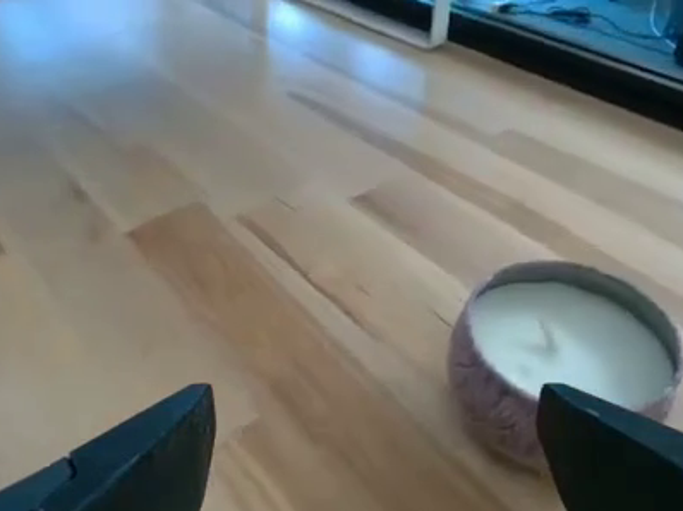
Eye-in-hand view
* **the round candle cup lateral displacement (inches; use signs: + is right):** 2
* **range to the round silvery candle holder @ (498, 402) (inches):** 6
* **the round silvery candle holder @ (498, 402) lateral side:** right
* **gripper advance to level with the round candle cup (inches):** 2
